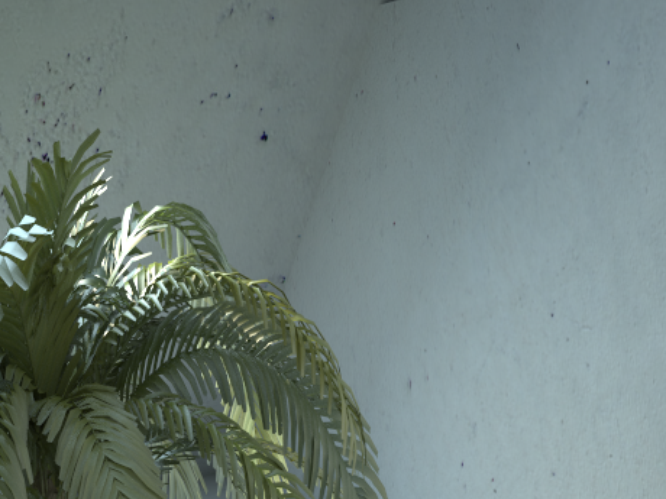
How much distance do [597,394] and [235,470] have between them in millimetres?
906

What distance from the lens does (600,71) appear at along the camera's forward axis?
2304mm

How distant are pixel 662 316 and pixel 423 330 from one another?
723 millimetres

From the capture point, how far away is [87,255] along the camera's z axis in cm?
202

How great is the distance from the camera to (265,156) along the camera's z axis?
3.05 metres

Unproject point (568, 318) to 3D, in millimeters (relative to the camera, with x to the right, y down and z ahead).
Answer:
(438, 130, 2398)

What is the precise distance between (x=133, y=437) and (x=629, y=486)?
103 centimetres

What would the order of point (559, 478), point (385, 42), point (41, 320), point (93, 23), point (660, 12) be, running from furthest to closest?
1. point (385, 42)
2. point (93, 23)
3. point (559, 478)
4. point (660, 12)
5. point (41, 320)

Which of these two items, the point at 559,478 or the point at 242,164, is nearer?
the point at 559,478

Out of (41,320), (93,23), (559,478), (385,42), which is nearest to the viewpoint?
(41,320)

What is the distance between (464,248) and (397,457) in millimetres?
557

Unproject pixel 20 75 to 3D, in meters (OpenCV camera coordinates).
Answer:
(-0.64, -0.35, 2.63)

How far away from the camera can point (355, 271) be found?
3.05m

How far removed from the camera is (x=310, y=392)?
186cm

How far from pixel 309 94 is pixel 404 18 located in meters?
0.30

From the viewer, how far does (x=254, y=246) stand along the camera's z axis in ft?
10.6

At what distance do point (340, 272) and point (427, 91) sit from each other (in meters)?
0.55

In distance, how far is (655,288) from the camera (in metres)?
2.20

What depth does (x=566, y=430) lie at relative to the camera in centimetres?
241

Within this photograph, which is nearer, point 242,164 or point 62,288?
point 62,288

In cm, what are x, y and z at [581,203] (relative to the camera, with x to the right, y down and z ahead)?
(45, -8, 236)

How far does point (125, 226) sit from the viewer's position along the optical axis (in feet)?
6.73
